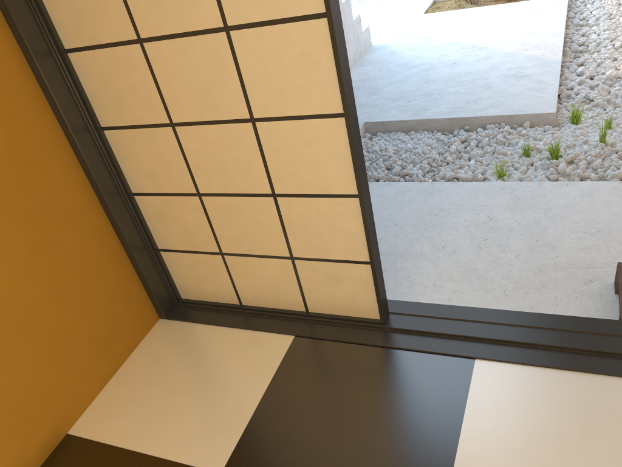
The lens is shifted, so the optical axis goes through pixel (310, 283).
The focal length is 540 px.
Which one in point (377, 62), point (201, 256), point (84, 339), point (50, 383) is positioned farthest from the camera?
point (377, 62)

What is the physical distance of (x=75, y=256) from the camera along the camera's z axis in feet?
6.12

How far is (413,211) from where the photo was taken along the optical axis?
2.78 m

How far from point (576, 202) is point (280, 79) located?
5.63 ft

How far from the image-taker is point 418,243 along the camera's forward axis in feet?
8.37

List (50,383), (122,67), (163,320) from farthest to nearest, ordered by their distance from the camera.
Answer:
(163,320) > (50,383) > (122,67)

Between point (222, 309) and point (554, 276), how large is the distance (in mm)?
1364

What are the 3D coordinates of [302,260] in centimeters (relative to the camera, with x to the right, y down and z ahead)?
(-3, -8, 192)

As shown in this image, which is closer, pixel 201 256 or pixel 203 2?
pixel 203 2

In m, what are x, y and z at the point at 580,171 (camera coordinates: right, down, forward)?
(1.36, -0.57, 2.72)

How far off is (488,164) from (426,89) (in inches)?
44.6

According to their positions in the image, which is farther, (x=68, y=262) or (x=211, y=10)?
(x=68, y=262)

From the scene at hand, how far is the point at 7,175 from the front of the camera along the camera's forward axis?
161cm

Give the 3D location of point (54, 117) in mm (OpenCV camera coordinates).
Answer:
(-835, -545, 1750)

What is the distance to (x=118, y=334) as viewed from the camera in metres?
2.08

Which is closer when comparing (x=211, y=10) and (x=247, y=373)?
(x=211, y=10)

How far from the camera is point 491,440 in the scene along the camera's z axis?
1.53 m

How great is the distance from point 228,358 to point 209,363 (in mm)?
71

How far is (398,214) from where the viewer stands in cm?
279

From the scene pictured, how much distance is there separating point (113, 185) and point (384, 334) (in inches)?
44.1

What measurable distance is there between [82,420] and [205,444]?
0.52 m

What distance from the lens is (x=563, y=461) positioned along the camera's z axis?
143 cm

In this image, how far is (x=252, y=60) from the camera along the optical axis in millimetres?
1488
